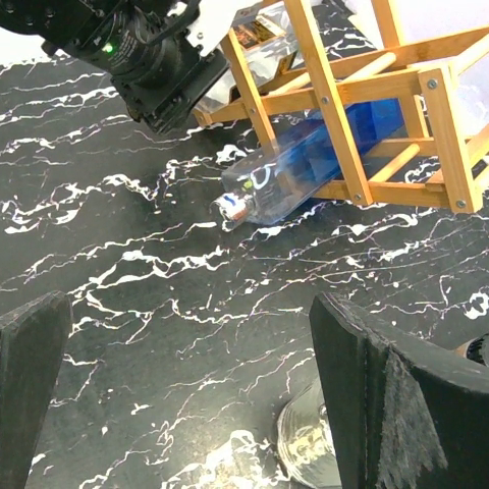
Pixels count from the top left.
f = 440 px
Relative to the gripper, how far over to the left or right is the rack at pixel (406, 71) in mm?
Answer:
Right: 164 millimeters
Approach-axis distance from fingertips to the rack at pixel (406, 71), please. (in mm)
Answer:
Around 248 millimeters
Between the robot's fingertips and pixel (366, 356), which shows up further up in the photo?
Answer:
The robot's fingertips
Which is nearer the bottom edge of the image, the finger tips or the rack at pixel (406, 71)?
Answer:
The finger tips
